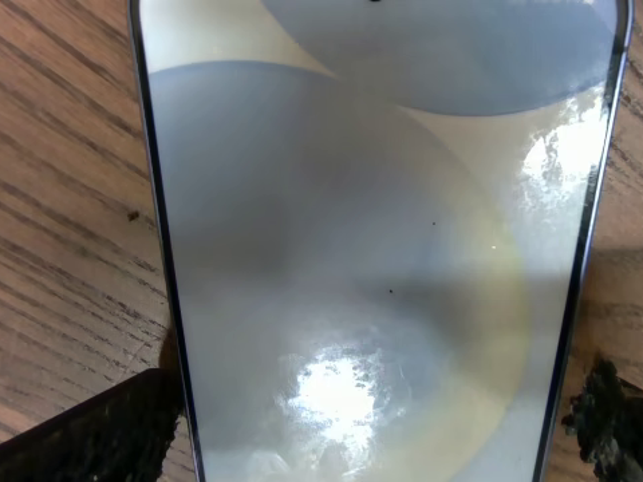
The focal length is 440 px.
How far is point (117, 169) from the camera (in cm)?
8.2
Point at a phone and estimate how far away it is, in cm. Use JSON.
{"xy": [377, 129], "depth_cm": 7.6}
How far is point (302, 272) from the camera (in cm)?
8.5
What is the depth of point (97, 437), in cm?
7.2
